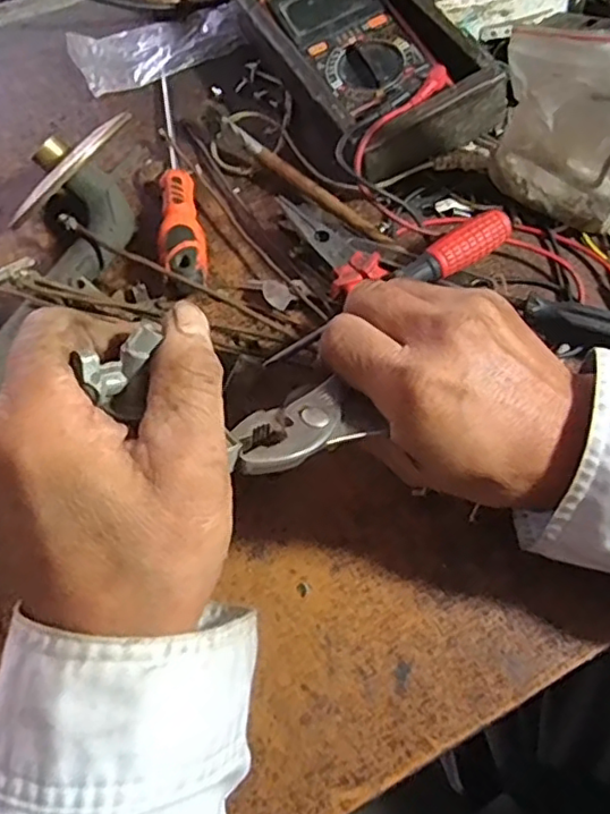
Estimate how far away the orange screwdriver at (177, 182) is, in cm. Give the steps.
Opposite edges: (166, 77), (166, 269)
True size parallel to the image plane ≈ 12.7 cm
Size in the image = 269 - 77 = 192 px
Focal length ≈ 660 px
Depth = focal length · true size / size in the image = 660 · 12.7 / 192 = 43.7 cm
